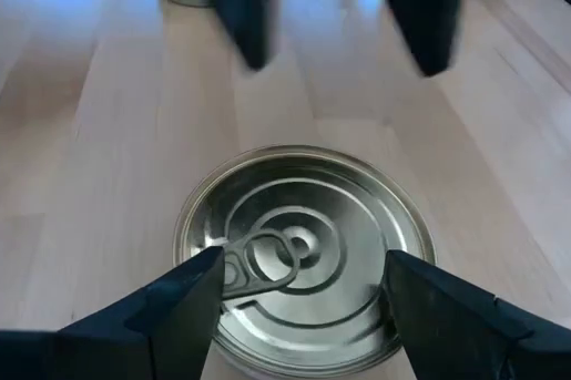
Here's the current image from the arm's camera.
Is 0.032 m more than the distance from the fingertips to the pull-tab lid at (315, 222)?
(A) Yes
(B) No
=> A
